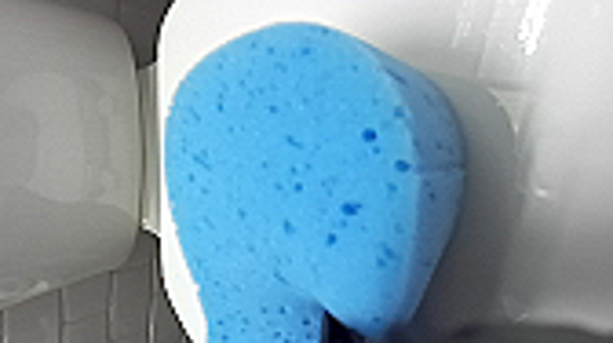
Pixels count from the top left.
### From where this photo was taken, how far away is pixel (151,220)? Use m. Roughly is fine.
0.42

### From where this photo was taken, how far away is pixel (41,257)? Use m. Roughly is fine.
0.37

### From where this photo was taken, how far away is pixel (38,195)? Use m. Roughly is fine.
0.34

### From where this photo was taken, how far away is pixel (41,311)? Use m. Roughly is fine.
0.55

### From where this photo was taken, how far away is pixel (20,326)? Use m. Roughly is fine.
0.53

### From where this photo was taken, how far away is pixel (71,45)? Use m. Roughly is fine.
0.36

